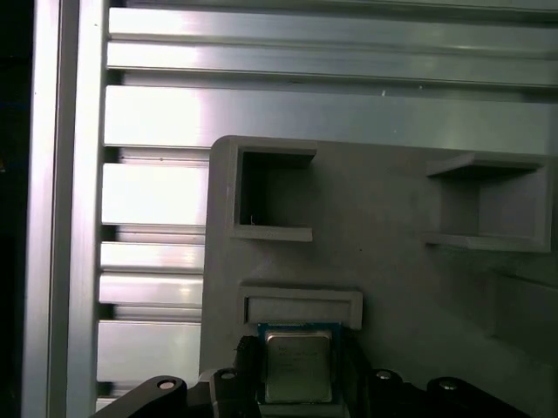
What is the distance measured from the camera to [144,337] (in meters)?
0.174

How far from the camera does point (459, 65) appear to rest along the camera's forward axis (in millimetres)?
179

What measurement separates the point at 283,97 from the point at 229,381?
0.133 metres

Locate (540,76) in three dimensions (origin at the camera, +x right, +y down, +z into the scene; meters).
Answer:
(0.138, -0.073, 0.180)

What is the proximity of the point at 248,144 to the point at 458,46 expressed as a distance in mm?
131

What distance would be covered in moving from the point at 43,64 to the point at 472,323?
0.253 meters

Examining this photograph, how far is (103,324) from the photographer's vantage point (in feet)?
0.568

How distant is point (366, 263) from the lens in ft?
0.557

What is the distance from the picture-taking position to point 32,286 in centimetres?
17.2

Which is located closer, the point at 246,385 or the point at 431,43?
the point at 246,385

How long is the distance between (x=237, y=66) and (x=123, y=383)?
173 millimetres

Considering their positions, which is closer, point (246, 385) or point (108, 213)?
point (246, 385)

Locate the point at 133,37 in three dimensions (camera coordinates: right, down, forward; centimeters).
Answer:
(-7.5, -9.1, 17.6)

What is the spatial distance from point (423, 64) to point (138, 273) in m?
0.183

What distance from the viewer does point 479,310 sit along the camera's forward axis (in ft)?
0.562

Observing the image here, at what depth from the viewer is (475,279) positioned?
0.171 m

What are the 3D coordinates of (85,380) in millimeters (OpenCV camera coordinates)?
(-98, 85, 173)

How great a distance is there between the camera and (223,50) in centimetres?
17.6

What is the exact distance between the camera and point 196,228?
17.5 centimetres

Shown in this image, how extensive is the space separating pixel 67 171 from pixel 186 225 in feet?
0.220

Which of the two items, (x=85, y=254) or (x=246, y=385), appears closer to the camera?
(x=246, y=385)
